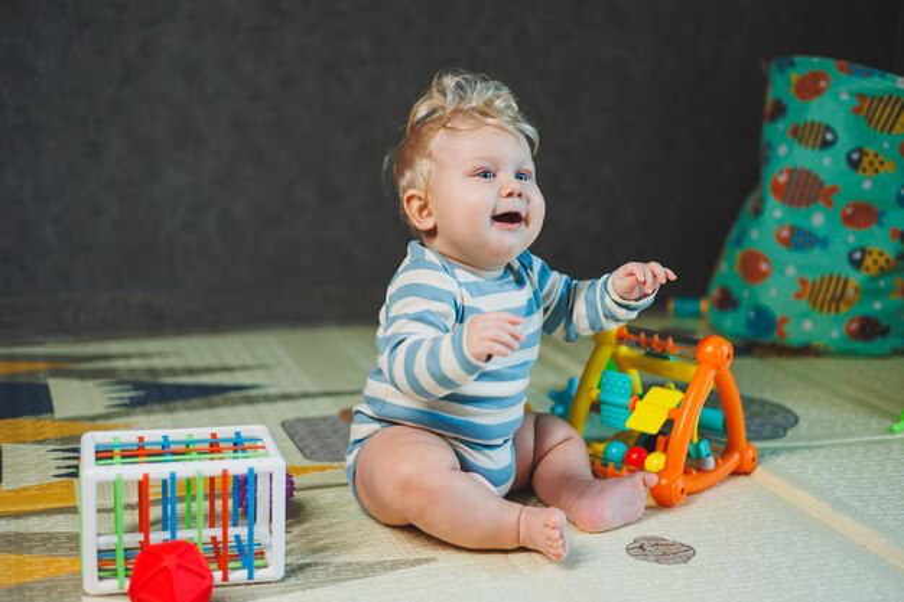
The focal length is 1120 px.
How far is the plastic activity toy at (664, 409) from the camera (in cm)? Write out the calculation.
Opposite edges: (566, 419), (746, 420)
Real size ≈ 20.2 cm
Apparent size = √((746 − 566)² + (420 − 419)²) = 180 px
Distance from the camera = focal length × real size ÷ apparent size = 1120 × 20.2 ÷ 180 = 125.7 cm
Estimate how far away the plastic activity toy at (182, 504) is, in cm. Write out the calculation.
Opposite edges: (77, 504), (286, 504)
Real size ≈ 18.7 cm
Apparent size = 286 − 77 = 209 px
Distance from the camera = focal length × real size ÷ apparent size = 1120 × 18.7 ÷ 209 = 100.2 cm
